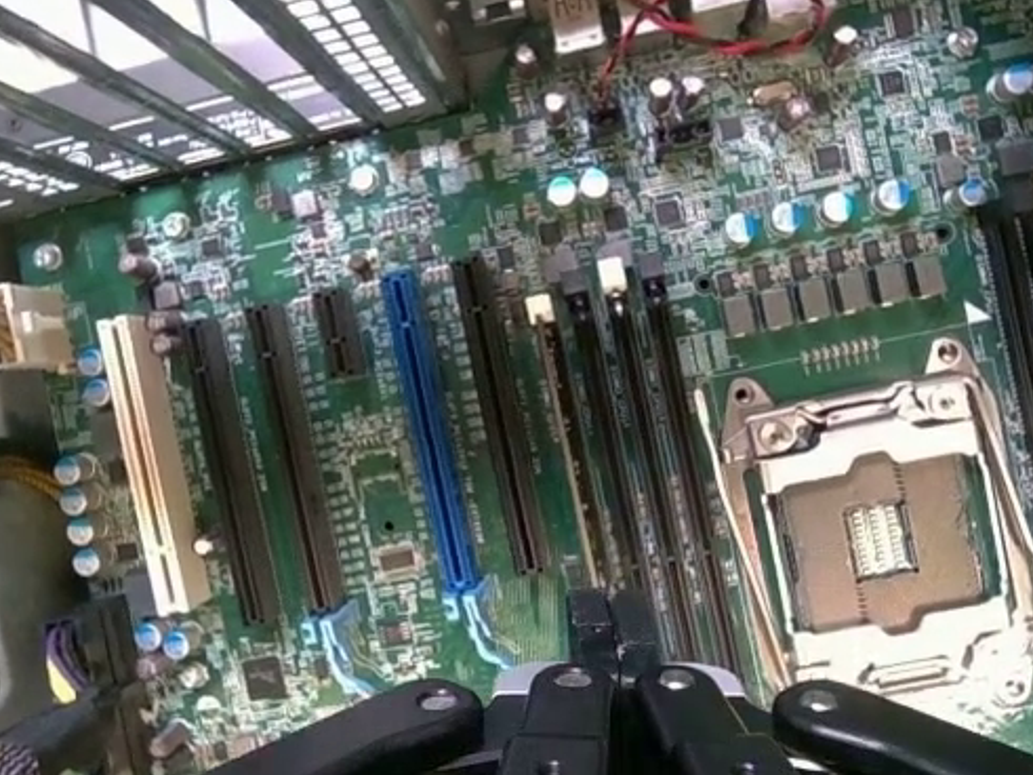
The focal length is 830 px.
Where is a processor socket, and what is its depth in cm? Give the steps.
Pixel: (901, 544)
Endpoints: (861, 392), (918, 690)
Size in pixels = √((918 - 861)² + (690 - 392)²) = 303 px
True size ≈ 8.2 cm
Depth = focal length · true size / size in pixels = 830 · 8.2 / 303 = 22.5 cm
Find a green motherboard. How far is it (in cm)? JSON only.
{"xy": [811, 308], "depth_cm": 22.2}
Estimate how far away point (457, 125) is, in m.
0.24
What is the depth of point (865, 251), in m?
0.23
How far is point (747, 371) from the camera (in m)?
0.23
